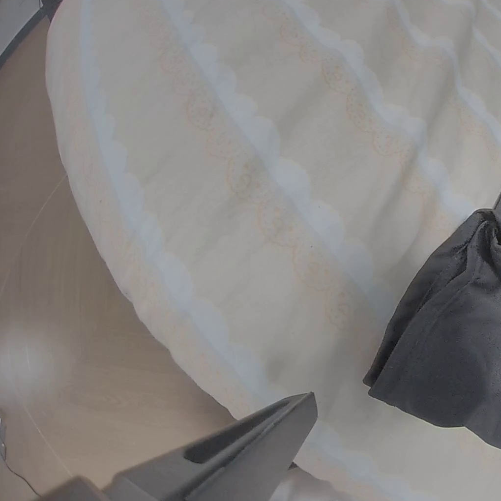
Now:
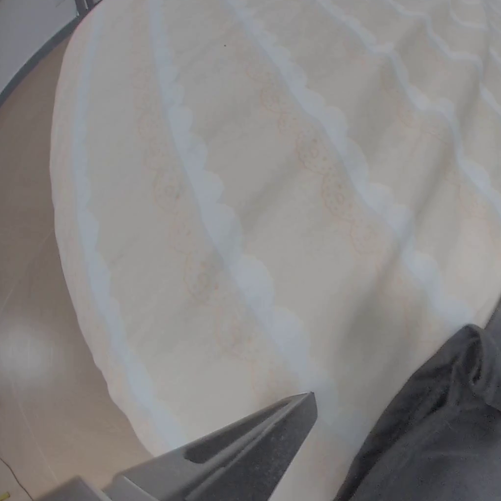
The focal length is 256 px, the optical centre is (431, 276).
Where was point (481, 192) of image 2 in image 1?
[478, 115]
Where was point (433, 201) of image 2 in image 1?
[439, 119]
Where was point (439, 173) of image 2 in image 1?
[442, 97]
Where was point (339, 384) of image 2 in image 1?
[372, 262]
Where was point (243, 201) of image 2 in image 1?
[278, 115]
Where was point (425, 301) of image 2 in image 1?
[437, 196]
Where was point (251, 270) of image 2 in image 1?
[291, 169]
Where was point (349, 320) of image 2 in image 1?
[377, 209]
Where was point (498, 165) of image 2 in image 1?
[491, 94]
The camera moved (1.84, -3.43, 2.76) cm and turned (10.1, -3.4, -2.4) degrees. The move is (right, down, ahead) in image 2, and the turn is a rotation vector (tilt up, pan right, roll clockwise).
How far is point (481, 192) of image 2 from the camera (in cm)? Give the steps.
Match in image 1: (478, 115)
Lens distortion: too large to triangulate
Depth by eye ~ 16.7 cm
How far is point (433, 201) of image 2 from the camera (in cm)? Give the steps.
Match in image 1: (439, 119)
Lens distortion: too large to triangulate
Depth by eye ~ 14.9 cm
